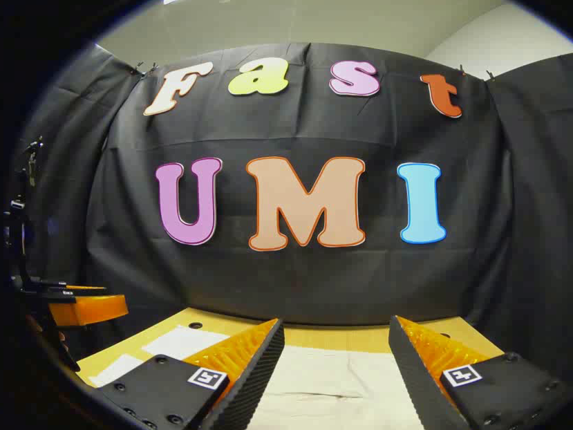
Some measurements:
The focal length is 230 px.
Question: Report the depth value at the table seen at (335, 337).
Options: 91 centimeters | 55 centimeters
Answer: 55 centimeters

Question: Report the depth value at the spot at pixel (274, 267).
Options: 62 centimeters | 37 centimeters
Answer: 62 centimeters

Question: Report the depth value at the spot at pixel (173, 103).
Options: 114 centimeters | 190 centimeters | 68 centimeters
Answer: 68 centimeters

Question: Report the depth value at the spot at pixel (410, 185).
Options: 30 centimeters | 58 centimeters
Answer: 58 centimeters

